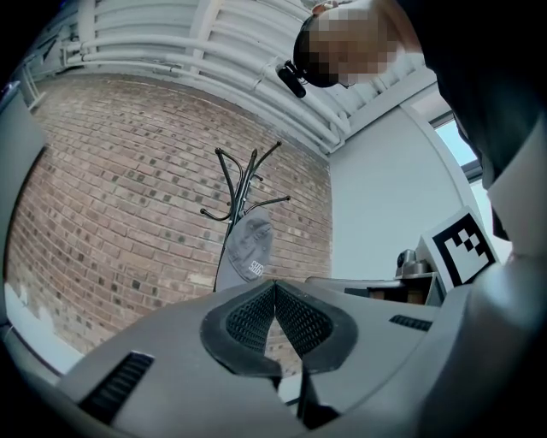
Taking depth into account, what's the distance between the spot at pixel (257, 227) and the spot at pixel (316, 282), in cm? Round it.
23
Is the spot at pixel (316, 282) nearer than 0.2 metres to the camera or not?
yes
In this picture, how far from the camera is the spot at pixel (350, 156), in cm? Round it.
127
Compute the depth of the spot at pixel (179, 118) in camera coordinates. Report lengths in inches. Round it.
27
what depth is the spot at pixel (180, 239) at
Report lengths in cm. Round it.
57
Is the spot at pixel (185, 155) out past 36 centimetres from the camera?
yes
